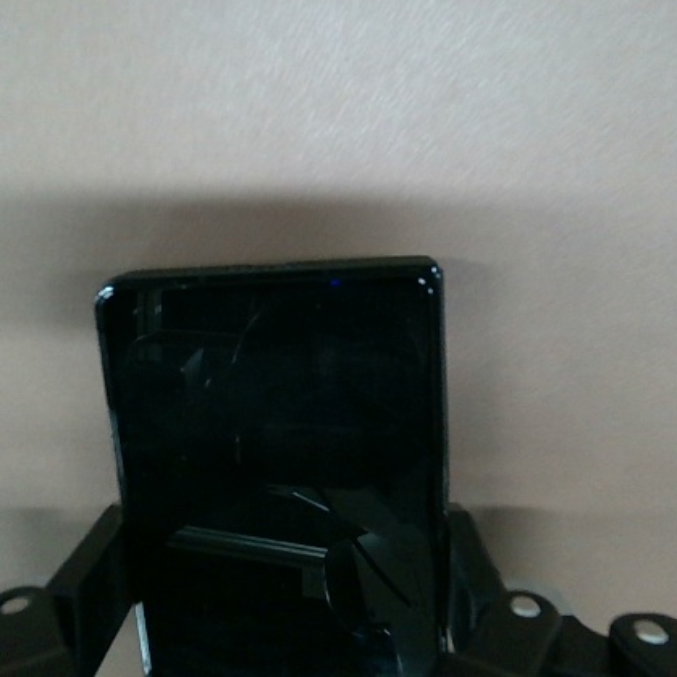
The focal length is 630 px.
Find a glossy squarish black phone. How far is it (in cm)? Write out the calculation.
Pixel: (278, 393)
Opposite edges: (120, 476), (444, 466)
Apparent span = sqrt((444 - 120)^2 + (476 - 466)^2) = 324 px
Physical span: about 6.8 cm
Depth = focal length * physical span / apparent span = 630 * 6.8 / 324 = 13.2 cm
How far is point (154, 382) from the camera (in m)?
0.127
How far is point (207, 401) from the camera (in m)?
0.127
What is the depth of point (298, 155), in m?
0.129
